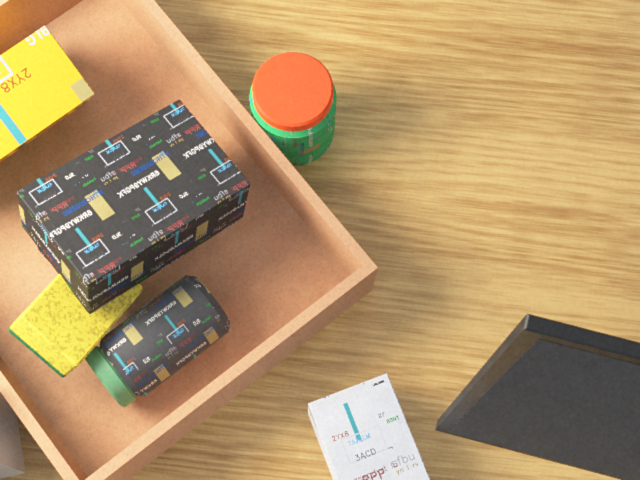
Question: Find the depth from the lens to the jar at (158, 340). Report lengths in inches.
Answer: 36 inches.

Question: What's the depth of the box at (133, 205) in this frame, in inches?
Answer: 35 inches.

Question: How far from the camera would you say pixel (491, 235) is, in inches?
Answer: 40 inches.

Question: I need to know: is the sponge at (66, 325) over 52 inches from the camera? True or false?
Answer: False.

